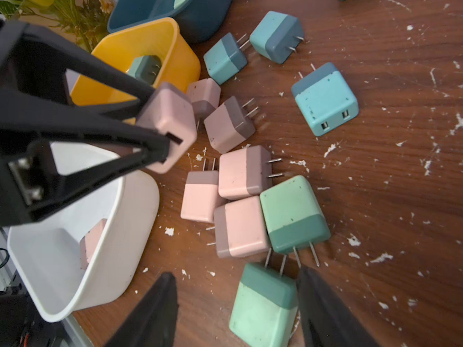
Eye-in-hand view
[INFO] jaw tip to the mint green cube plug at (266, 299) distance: 0.089 meters.
